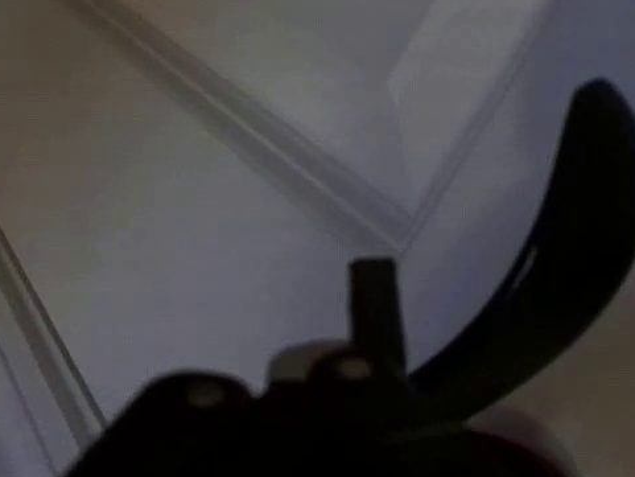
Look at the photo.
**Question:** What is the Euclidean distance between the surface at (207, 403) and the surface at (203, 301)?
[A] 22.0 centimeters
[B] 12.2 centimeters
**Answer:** [A] 22.0 centimeters

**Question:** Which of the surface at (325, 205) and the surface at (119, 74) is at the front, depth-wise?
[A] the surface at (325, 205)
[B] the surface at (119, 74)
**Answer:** [A] the surface at (325, 205)

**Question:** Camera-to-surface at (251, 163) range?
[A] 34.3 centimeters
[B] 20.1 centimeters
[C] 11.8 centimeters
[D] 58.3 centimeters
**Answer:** [A] 34.3 centimeters

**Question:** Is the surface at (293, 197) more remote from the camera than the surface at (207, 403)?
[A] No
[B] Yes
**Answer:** [B] Yes

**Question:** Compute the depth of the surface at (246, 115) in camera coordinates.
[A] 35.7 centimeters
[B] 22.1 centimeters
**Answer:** [A] 35.7 centimeters

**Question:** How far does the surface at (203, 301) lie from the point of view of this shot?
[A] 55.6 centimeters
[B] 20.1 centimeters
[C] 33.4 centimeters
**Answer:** [C] 33.4 centimeters

